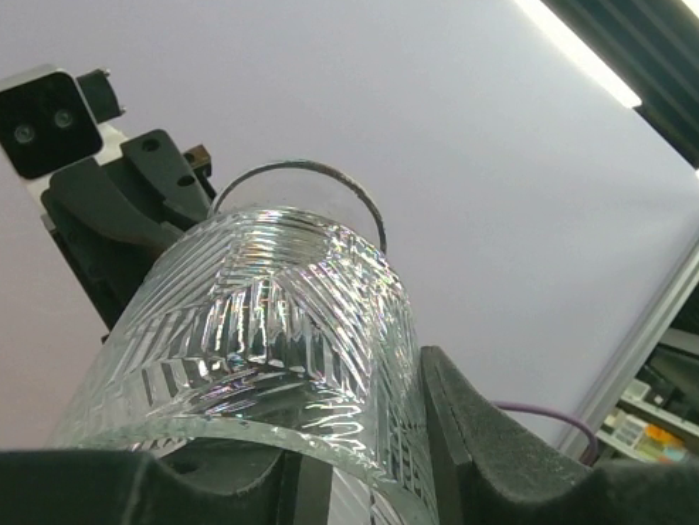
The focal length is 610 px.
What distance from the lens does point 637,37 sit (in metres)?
2.520

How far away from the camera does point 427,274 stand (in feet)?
2.736

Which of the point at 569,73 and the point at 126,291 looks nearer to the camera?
the point at 126,291

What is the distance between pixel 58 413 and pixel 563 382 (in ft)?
2.260

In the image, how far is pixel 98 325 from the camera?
755 mm

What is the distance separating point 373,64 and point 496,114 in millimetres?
183

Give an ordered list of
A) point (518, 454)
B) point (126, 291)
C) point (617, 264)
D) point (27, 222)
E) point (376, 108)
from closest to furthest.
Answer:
1. point (518, 454)
2. point (126, 291)
3. point (27, 222)
4. point (376, 108)
5. point (617, 264)

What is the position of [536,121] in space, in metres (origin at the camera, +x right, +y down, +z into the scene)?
(0.262, -0.196, 0.845)

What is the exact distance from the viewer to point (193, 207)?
24.9cm

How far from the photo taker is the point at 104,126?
0.996 ft

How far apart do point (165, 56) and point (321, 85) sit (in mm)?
189

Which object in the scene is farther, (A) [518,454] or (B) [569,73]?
(B) [569,73]

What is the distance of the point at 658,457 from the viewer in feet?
14.377

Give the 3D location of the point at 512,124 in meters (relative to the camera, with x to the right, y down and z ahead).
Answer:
(0.226, -0.190, 0.838)

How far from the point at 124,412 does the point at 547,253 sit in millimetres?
844

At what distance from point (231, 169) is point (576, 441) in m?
0.629

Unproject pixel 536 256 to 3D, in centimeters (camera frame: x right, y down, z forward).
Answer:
(26.9, -0.9, 86.6)

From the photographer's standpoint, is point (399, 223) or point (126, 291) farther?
point (399, 223)

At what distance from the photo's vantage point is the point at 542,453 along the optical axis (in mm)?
77

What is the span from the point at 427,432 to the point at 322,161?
2.294 ft

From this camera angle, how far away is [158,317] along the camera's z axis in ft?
0.356

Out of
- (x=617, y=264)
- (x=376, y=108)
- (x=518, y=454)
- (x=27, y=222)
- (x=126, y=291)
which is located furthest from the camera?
(x=617, y=264)

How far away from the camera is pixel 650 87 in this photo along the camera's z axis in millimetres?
2767
